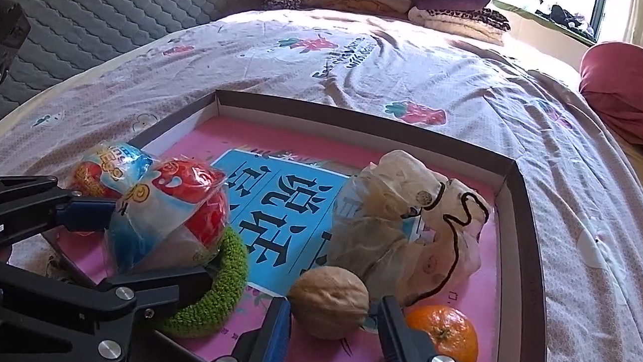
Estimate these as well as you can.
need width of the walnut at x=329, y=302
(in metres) ~0.032m.
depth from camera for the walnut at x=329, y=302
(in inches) ~4.7in.
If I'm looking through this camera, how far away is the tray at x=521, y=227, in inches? ~7.0in.
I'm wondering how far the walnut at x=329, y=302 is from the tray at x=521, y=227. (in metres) ~0.143m.
